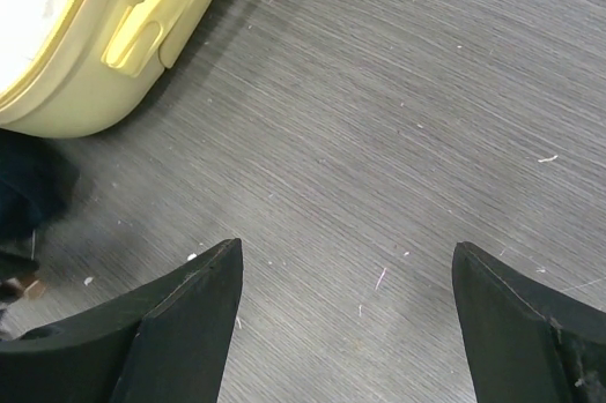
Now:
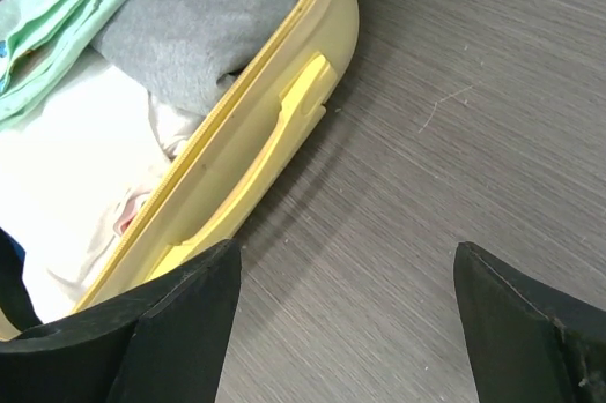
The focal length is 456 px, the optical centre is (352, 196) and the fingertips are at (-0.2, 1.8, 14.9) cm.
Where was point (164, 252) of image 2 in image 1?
[125, 14]
